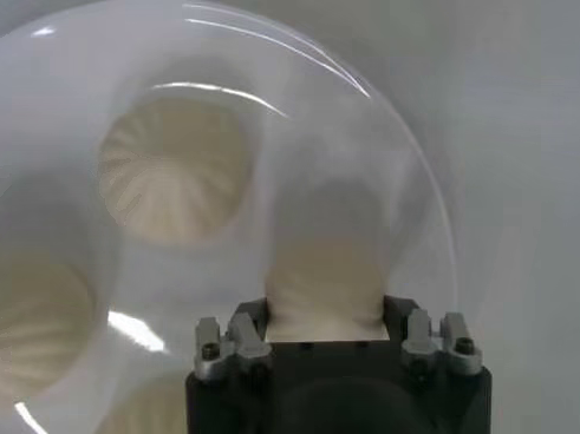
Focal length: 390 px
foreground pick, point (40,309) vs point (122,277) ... point (40,309)
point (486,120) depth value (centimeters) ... 26.1
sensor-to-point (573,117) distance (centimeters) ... 26.6
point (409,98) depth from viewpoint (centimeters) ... 25.6
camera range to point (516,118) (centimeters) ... 26.3
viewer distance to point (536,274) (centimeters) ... 26.1
